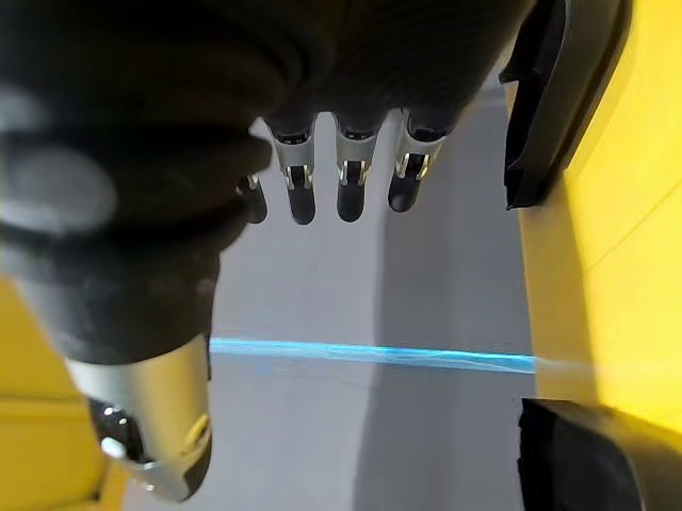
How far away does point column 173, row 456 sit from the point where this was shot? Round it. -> 10 cm
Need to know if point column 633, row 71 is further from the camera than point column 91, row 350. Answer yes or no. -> yes
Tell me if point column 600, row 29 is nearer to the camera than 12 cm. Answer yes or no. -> no
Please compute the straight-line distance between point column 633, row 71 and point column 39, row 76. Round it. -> 39 cm
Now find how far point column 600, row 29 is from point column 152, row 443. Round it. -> 42 cm
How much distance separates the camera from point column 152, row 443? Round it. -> 10 cm
